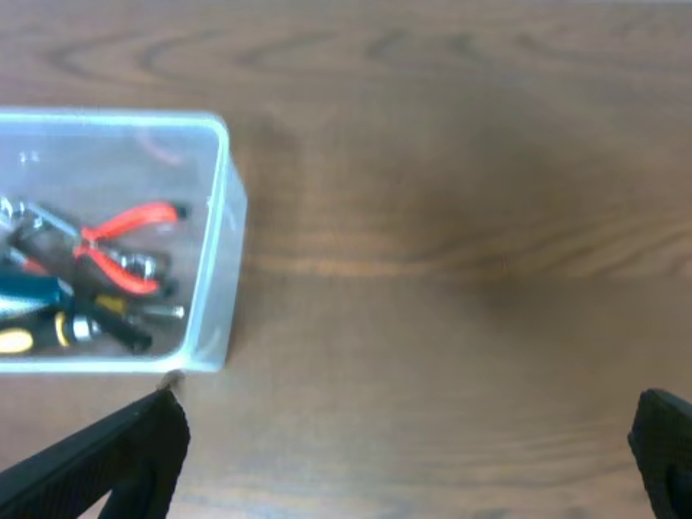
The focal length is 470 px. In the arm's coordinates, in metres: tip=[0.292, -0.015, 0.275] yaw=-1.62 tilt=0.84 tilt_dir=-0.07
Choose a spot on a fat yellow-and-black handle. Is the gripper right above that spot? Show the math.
Fat yellow-and-black handle: pixel (45, 326)
Going straight down, the gripper lands at: (396, 453)
Offset right in the image ~ -0.277 m
Offset up in the image ~ 0.087 m
Image right, in the arm's axes = (cos(yaw), sin(yaw)) = (cos(-1.62), sin(-1.62)) = (-0.049, -0.999)
Image up, in the arm's axes = (-sin(yaw), cos(yaw)) = (0.999, -0.049)
Move = offset right * image right + offset up * image up = -0.277 * (-0.049, -0.999) + 0.087 * (0.999, -0.049) = (0.100, 0.272) m
New position = tip + move = (0.292, -0.015) + (0.100, 0.272) = (0.392, 0.257) m
Distance to move = sqrt(0.100**2 + 0.272**2) = 0.290 m
Lined up (within 0.02 m)? 0.290 >= 0.02, so no
